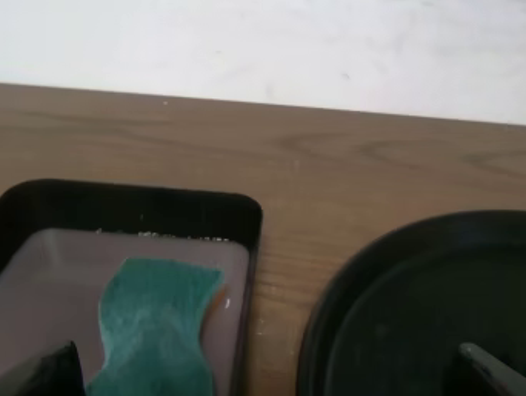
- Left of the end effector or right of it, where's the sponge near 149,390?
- I'd say left.
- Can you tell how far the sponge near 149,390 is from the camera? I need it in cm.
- Depth: 24 cm.
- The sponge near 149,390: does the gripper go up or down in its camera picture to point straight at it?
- Down, in its own frame.
